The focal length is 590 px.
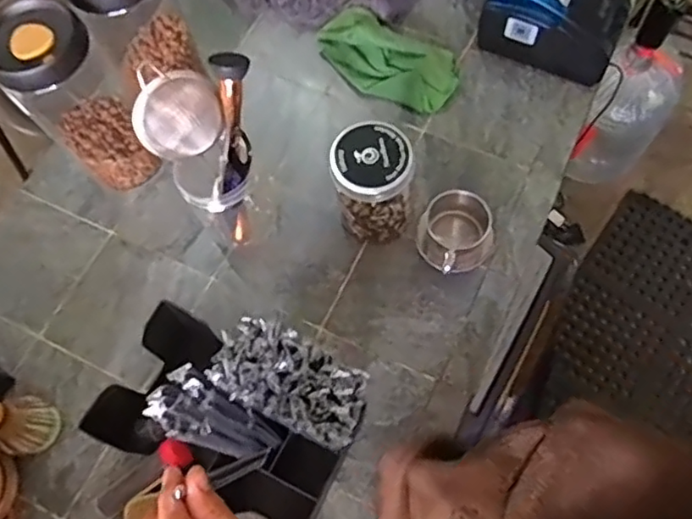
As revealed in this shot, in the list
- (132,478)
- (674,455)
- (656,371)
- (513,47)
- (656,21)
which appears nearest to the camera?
(674,455)

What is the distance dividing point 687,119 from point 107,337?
1.993 meters

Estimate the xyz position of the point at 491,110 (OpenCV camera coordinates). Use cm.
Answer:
(19.8, -20.2, 79.5)

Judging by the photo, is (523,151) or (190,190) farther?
(523,151)

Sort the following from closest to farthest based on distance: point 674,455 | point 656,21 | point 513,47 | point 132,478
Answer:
point 674,455, point 132,478, point 513,47, point 656,21

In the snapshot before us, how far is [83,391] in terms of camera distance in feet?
2.282

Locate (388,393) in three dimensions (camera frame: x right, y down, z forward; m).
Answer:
(0.049, 0.151, 0.666)

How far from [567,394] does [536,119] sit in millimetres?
1054

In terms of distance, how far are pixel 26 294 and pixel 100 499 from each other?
27.9 centimetres

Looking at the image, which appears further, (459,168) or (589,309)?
(589,309)

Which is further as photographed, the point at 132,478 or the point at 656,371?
the point at 656,371

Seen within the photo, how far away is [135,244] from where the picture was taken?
77.0cm

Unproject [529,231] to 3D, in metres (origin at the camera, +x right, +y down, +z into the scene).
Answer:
(0.229, -0.034, 0.723)

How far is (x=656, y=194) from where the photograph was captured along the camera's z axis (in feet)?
5.959

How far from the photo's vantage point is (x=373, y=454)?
64.1 cm

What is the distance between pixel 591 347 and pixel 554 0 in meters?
1.169

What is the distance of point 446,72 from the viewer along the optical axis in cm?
79.4

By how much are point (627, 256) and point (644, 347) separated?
0.276m

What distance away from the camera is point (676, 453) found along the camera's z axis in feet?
1.521

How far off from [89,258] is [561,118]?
64.3 cm

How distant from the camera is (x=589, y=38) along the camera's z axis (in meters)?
0.739

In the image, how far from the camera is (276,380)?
0.461 meters

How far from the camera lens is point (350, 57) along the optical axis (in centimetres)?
83.0
